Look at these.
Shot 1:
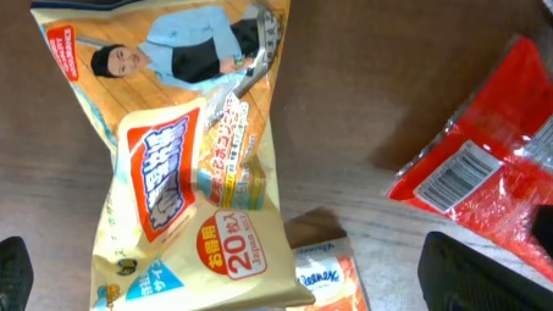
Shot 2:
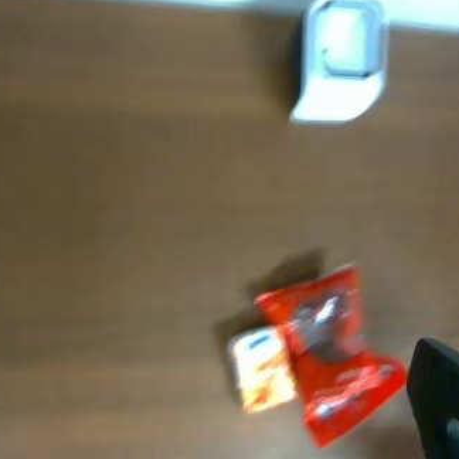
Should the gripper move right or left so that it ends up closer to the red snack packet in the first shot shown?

Right.

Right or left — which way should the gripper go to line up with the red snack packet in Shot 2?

Right.

